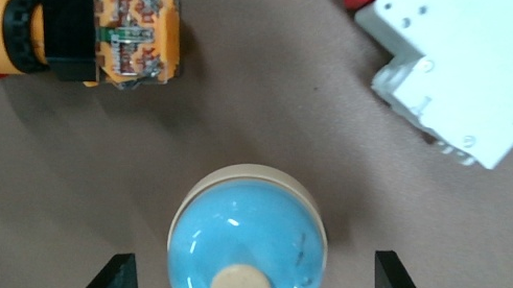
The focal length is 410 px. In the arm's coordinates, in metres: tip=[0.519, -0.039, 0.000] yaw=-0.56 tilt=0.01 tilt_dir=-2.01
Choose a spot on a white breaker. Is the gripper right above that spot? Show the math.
White breaker: at (487, 8)
Spot straight below the gripper: (255, 259)
Offset right in the image ≈ 0.076 m
Offset up in the image ≈ 0.096 m
Image right, in the arm's axes = (cos(yaw), sin(yaw)) = (cos(-0.56), sin(-0.56)) = (0.847, -0.531)
Image up, in the arm's axes = (-sin(yaw), cos(yaw)) = (0.531, 0.847)
Move = offset right × image right + offset up × image up = 0.076 × (0.847, -0.531) + 0.096 × (0.531, 0.847) = (0.115, 0.041) m
Target = tip + move = (0.519, -0.039) + (0.115, 0.041) = (0.634, 0.002) m
Distance to move = √(0.115² + 0.041²) = 0.122 m
Lined up (within 0.02 m)? 0.122 ≥ 0.02, so no
